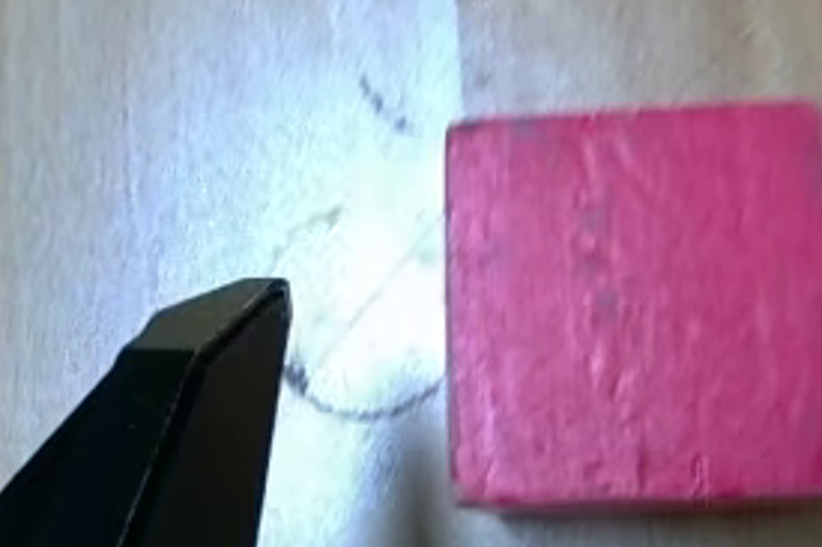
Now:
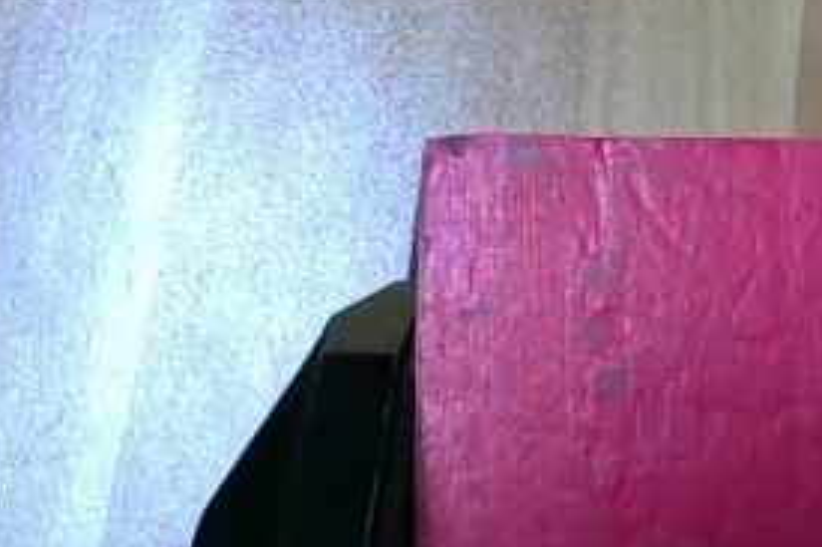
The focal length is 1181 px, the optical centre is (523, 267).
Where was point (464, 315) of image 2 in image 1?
moved
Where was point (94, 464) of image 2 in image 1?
out of view
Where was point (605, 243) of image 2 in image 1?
moved
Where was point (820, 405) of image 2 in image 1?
moved
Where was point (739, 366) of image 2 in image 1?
moved
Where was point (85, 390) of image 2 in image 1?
out of view
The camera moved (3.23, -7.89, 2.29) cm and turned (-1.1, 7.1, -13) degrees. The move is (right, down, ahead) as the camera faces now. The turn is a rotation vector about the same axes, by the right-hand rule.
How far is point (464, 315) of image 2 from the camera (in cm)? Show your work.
Same point in image 1: it moved, so can't triangulate
Estimated depth ≈ 10.4 cm
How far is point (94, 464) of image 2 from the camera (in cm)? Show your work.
Same point in image 1: out of view, so can't triangulate
Estimated depth ≈ 14.4 cm
